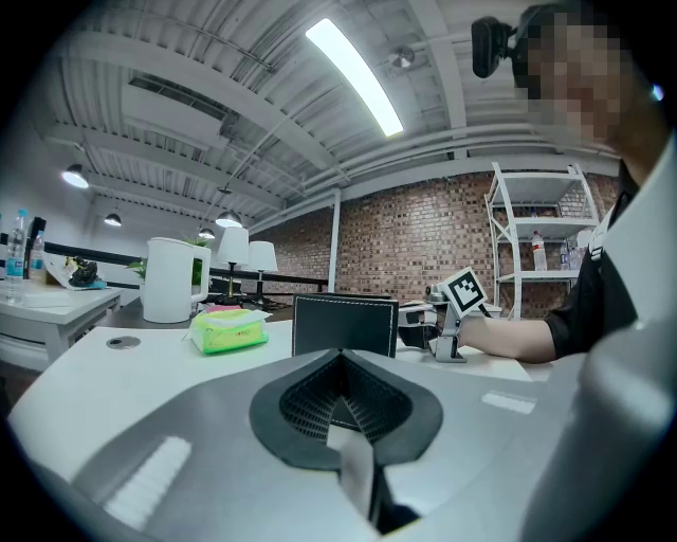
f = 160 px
Prompt: Which object has the greater depth, pixel (430, 268) or pixel (278, 222)?
Response: Pixel (278, 222) is the farther one.

Prompt: What's the camera's distance to pixel (223, 328)?
Response: Roughly 0.7 feet from the viewpoint.

Prompt: Tell me by how much pixel (251, 185) is farther from the camera than pixel (475, 204).
Response: by 4.3 feet

